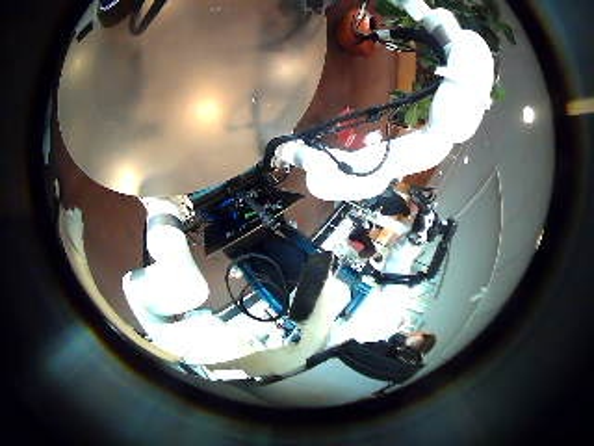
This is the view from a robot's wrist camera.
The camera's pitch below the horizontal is 25°.
